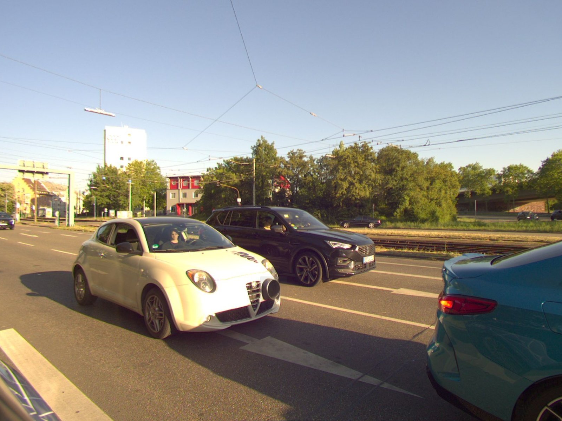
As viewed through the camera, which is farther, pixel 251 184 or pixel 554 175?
pixel 554 175

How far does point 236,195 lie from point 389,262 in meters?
58.2

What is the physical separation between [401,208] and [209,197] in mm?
41175

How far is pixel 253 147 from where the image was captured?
63040 mm

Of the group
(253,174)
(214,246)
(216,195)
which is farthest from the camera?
(216,195)

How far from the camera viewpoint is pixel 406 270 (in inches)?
356

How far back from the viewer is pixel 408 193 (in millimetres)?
47604

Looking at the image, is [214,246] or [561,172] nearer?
[214,246]

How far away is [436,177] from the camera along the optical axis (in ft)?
202

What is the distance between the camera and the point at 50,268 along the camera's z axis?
33.5 feet

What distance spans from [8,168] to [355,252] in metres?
39.6

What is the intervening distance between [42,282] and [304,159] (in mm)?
50372

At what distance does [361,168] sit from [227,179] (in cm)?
2723

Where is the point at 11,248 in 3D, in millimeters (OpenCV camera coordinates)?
(-12600, 1725, 16947)

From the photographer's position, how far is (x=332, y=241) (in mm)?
7110

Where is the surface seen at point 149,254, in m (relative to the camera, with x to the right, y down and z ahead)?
(-1.66, 0.54, 4.54)

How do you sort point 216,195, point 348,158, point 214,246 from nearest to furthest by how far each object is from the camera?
point 214,246, point 348,158, point 216,195

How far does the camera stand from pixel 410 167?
47.4 m

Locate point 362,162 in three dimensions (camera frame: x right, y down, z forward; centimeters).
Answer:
(1112, -642, 4730)

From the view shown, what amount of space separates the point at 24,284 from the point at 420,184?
4603cm

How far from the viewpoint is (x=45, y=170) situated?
37208mm

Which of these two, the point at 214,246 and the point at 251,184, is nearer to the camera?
the point at 214,246

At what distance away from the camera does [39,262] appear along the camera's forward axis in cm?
1159
